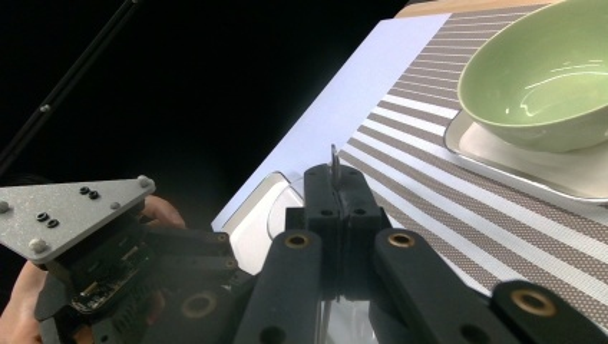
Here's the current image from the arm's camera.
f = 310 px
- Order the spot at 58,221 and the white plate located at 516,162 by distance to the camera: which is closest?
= spot at 58,221
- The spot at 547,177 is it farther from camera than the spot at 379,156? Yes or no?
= no
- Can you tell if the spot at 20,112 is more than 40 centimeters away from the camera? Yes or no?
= yes
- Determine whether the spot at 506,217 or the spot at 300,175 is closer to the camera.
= spot at 506,217
